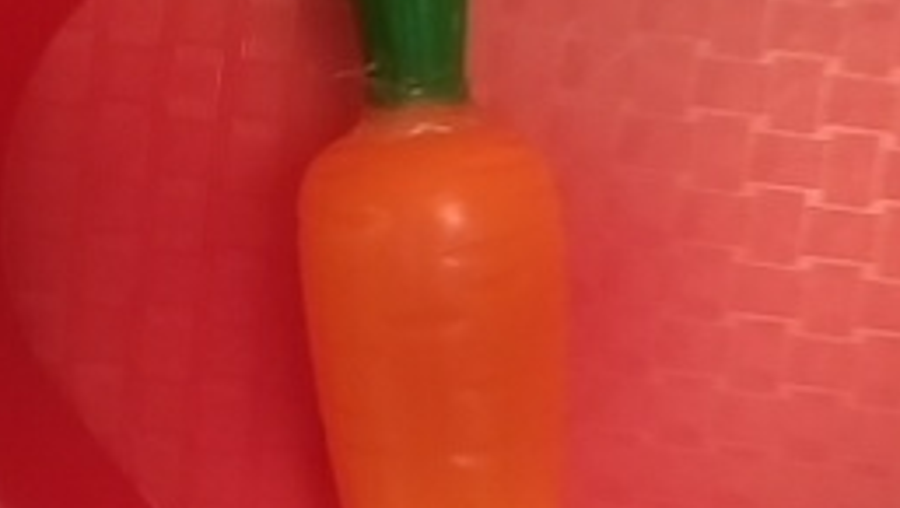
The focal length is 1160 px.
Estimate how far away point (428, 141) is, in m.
0.118
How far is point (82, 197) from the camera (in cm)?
14.0
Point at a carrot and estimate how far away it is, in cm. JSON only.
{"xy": [428, 208], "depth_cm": 11.7}
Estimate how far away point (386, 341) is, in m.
0.118
